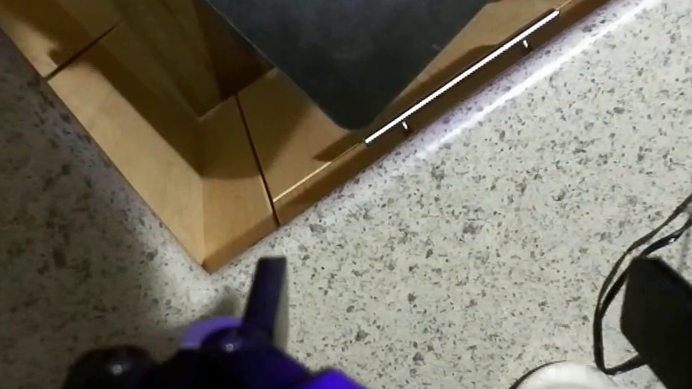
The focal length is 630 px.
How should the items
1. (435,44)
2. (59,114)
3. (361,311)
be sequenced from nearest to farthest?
(59,114) → (435,44) → (361,311)

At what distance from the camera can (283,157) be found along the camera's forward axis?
743mm

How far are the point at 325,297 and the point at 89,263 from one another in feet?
0.59

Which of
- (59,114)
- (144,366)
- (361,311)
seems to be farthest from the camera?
(361,311)

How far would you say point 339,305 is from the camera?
0.51 meters

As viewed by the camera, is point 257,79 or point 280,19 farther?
point 257,79

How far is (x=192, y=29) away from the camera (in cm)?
122.5

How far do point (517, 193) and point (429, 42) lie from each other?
143 millimetres

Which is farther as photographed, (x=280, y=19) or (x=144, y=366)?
(x=280, y=19)

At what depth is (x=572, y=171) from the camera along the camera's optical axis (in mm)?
511

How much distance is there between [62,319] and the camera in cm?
45.6

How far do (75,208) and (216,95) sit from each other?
858 millimetres

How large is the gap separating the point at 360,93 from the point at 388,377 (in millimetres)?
248

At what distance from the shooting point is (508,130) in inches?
19.14

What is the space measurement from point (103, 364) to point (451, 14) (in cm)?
40.2

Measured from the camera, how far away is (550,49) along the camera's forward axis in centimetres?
48.2

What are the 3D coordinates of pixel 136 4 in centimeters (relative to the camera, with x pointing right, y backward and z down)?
(-39.2, -117.2, -35.5)

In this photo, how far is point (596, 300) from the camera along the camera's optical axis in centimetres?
56.4

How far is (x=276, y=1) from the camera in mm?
429

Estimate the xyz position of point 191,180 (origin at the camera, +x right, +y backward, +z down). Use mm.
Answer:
(-193, -776, -18)

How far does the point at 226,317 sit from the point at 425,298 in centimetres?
16.5

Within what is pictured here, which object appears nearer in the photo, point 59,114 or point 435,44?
point 59,114

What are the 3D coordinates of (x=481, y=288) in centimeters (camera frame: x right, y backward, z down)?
(11.5, -53.1, 8.1)
